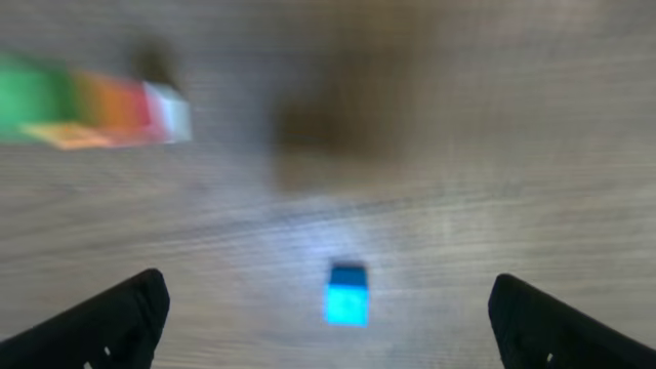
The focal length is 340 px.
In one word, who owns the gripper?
Unknown

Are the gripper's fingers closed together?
No, they're apart.

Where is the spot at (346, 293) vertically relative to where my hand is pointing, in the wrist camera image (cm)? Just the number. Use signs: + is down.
8.7

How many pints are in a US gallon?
Eight pints

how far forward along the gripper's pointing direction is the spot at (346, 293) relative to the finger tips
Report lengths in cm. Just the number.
8.4

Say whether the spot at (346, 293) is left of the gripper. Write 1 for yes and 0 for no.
0

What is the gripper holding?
Nothing, it's empty.

